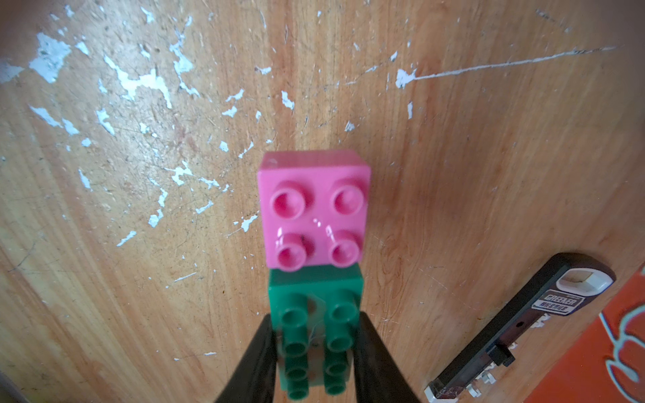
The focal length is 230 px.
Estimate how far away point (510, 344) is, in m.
0.29
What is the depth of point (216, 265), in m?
0.19
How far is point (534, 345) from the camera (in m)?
0.34
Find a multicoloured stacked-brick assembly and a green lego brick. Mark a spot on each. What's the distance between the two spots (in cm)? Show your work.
Multicoloured stacked-brick assembly: pixel (312, 185), depth ≈ 6.5 cm
Green lego brick: pixel (314, 296), depth ≈ 7.2 cm
Gap in the image plane ≈ 3.3 cm
Depth gap = 7.2 - 6.5 = 0.7 cm
Straight-line distance = √(gap in the image plane² + depth gap²) = √(3.3² + 0.7²) = 3.4 cm
